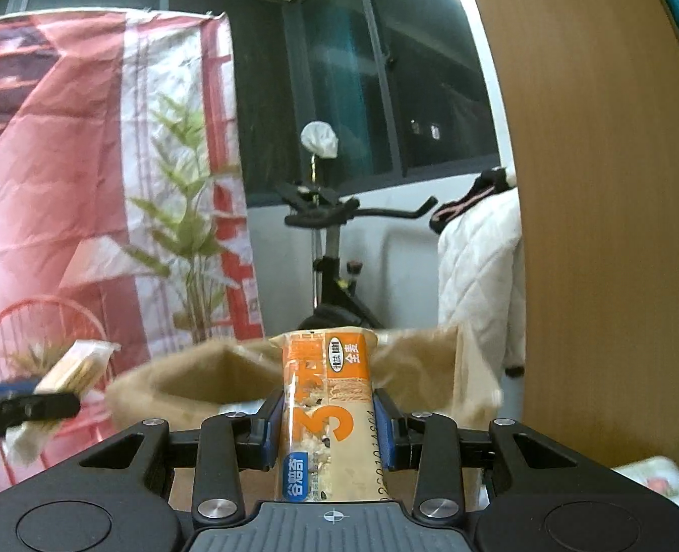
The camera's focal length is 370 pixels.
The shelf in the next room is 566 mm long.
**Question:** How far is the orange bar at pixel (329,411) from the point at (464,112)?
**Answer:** 55 in

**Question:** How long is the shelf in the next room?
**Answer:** 566 mm

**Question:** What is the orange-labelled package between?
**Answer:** The gripper's two jaws

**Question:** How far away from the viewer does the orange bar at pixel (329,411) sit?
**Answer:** 4 in

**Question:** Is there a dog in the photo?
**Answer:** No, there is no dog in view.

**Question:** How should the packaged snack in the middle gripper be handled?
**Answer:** Hold it gently but securely by its sides so the contents don't get crushed.

